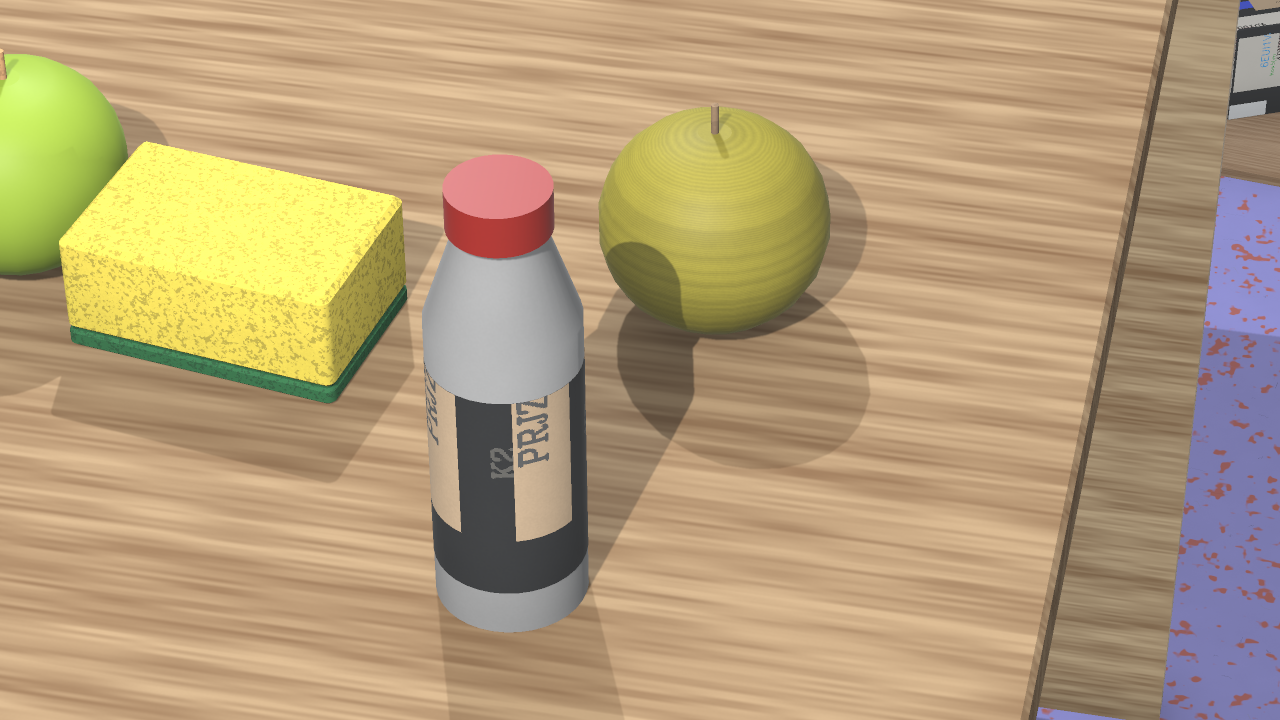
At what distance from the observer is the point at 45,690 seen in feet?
3.42

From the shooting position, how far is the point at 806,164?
114.7 cm

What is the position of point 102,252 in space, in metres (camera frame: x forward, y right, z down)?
(1.141, -0.166, -0.033)

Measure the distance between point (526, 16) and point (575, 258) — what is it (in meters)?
0.15

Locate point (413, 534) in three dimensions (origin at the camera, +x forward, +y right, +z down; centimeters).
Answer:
(109.6, -6.7, 5.2)

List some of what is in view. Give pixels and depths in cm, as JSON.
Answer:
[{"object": "sponge", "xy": [235, 271], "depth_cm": 113.1}]

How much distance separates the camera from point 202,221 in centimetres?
115.1

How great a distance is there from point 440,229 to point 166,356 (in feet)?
0.36

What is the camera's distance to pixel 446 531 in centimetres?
104.9

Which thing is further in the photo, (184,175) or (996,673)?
(184,175)

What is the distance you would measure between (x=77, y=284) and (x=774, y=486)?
0.750ft

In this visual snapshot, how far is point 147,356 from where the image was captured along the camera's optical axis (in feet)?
3.81

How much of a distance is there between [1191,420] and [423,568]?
0.95 metres

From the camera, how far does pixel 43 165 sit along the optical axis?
1.16 m

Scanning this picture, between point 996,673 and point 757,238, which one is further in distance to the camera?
point 757,238

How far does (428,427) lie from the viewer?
1036 millimetres

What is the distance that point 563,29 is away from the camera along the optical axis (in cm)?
131.1

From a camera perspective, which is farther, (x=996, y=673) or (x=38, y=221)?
(x=38, y=221)
